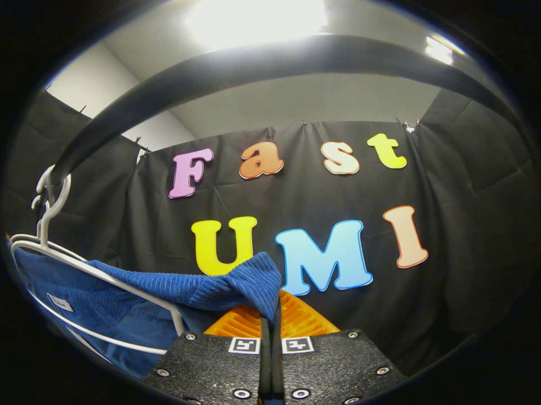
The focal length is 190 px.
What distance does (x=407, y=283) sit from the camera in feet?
1.795

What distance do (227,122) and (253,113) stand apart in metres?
0.498

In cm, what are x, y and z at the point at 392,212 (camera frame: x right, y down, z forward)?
(56.5, 4.8, 70.6)

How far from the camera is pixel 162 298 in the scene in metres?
0.107

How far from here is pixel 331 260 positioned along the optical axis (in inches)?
26.35

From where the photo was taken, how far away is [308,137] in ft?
3.275

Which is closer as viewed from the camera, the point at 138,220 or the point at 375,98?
the point at 138,220

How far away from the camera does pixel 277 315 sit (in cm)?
9.5

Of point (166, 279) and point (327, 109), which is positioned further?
point (327, 109)

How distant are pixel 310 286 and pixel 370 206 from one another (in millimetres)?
480

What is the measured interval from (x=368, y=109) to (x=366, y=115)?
13.0 centimetres

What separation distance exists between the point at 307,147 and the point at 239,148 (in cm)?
40.0

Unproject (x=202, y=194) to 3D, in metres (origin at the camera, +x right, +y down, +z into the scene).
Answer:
(-0.367, -0.048, 0.935)

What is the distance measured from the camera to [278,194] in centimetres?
87.2

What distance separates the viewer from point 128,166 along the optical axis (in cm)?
102.4

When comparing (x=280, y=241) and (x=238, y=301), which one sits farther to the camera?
(x=280, y=241)

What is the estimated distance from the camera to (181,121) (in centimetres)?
256.3

